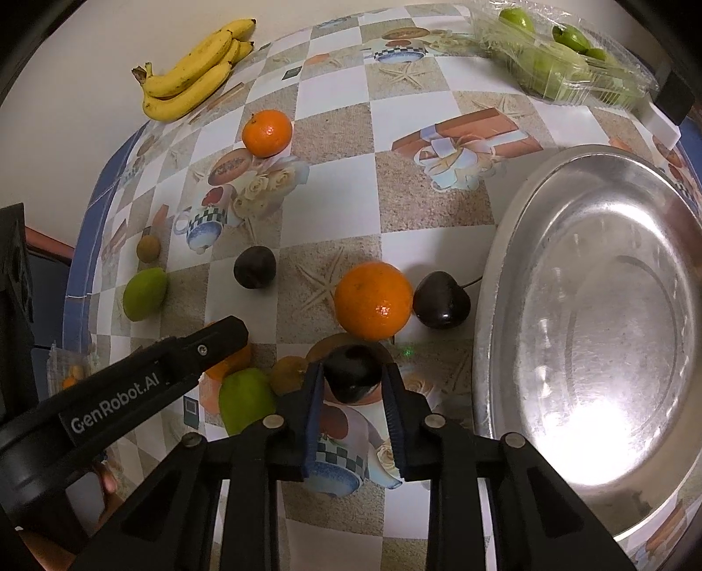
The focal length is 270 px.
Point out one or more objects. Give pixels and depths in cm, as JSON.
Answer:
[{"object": "dark plum", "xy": [352, 374], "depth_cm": 12.2}, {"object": "metal tray", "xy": [492, 308], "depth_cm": 9.6}]

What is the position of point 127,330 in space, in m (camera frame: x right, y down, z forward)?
(-0.247, 0.032, 0.222)

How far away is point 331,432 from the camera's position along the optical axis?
0.139 metres

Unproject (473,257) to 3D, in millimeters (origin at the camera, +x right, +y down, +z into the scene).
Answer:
(66, -24, 133)

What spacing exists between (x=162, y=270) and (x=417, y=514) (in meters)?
0.265

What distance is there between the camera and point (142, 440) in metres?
0.193

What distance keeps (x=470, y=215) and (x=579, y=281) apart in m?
0.075

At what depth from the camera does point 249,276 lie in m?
0.152

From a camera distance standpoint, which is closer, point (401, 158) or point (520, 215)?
point (520, 215)

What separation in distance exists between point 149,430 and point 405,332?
259 mm

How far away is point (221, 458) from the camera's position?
63 millimetres

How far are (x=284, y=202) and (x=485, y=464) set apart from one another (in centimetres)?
18.5

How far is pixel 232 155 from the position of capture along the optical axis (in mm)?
208

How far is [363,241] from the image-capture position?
0.153 m

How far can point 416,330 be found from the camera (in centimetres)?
13.6

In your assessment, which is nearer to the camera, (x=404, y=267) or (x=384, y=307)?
(x=384, y=307)

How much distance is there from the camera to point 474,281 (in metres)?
0.130
